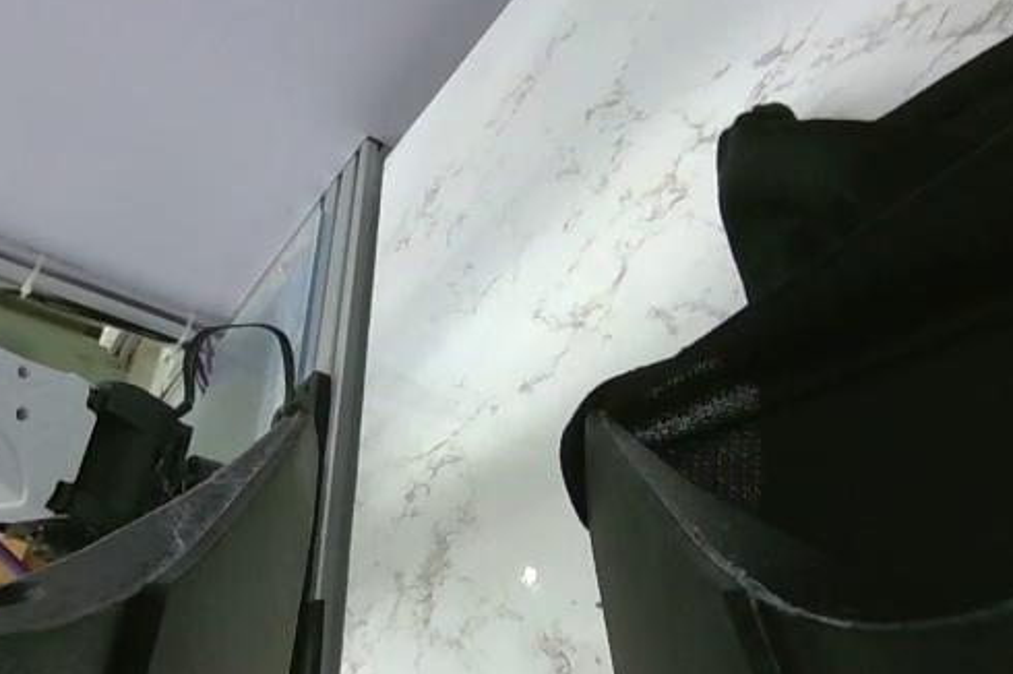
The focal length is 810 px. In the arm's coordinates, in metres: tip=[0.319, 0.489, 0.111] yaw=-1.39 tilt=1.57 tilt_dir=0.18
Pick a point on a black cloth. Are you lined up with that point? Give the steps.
Black cloth: at (906, 402)
Spot straight below the gripper: (776, 566)
Offset right in the picture ≈ 0.048 m
Offset up in the picture ≈ 0.018 m
Picture right, in the arm's axes = (cos(yaw), sin(yaw)) = (cos(-1.39), sin(-1.39)) = (0.180, -0.984)
Picture up, in the arm's axes = (-sin(yaw), cos(yaw)) = (0.984, 0.180)
Move = offset right * picture right + offset up * picture up = 0.048 * (0.180, -0.984) + 0.018 * (0.984, 0.180) = (0.026, -0.044) m
Target = tip + move = (0.319, 0.489) + (0.026, -0.044) = (0.345, 0.445) m
Distance to move = sqrt(0.026^2 + (-0.044)^2) = 0.051 m
Lined up (within 0.02 m)? 0.051 >= 0.02, so no
